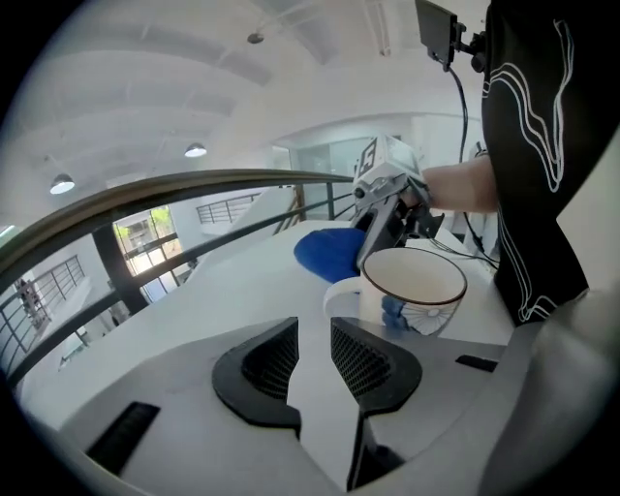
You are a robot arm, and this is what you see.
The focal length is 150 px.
- the surface at (244, 260) distance to camera: 0.4 m
- the surface at (222, 147) distance to camera: 3.8 m
- the surface at (272, 264) distance to camera: 0.3 m
